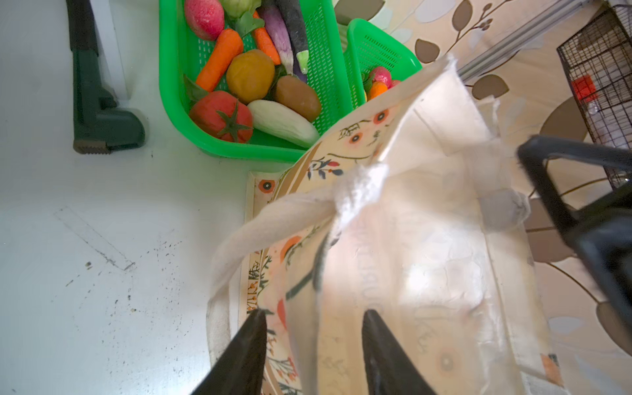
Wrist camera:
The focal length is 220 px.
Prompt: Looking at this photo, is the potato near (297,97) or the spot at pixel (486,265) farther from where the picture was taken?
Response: the potato near (297,97)

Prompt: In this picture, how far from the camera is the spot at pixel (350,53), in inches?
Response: 16.3 inches

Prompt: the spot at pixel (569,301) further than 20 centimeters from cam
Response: yes

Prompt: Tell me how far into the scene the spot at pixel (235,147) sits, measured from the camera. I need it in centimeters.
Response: 24.7 centimeters

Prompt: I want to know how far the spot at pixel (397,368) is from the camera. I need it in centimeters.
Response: 6.4 centimeters

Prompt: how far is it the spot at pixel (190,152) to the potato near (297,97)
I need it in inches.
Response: 7.1 inches

